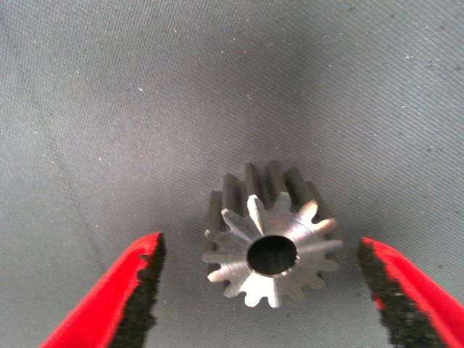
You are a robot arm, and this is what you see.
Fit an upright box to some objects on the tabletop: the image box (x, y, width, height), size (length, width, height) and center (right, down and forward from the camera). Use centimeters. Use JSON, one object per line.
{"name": "silver metal gear", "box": [202, 162, 140, 146], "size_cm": [3.9, 3.8, 2.8], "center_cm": [1.2, 1.8, 9.5]}

